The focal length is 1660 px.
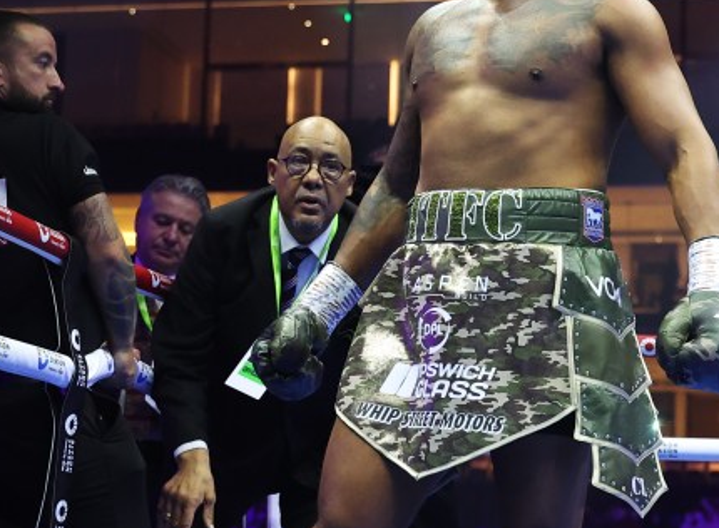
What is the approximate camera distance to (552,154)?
2.10 meters

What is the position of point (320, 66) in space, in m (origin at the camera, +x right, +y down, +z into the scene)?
(-0.40, -1.98, 16.83)

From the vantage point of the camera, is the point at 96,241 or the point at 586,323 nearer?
the point at 586,323

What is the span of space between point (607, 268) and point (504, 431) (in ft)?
0.92

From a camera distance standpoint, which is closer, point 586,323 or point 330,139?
point 586,323

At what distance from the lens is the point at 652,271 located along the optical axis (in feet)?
54.3

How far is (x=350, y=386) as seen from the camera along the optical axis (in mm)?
2094

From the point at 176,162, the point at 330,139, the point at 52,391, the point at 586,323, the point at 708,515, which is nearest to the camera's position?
the point at 586,323

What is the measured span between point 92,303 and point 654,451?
110 cm

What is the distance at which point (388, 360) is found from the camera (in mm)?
2083

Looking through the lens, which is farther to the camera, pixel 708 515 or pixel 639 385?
pixel 708 515

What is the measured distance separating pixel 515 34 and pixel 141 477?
1.14 metres

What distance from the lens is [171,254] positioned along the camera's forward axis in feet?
12.9

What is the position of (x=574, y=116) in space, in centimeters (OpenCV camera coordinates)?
(27, -19, 212)

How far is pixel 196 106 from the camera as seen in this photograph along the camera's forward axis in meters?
18.0

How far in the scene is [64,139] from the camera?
2794 mm

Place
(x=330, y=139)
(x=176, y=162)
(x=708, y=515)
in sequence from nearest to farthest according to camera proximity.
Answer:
(x=330, y=139)
(x=708, y=515)
(x=176, y=162)

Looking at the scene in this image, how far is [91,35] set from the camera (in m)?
17.2

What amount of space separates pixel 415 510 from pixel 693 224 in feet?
1.62

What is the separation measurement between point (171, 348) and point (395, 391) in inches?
41.3

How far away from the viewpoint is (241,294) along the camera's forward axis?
121 inches

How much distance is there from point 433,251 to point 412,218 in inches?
3.3

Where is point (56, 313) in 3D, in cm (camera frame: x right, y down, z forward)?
(-49, 8, 266)
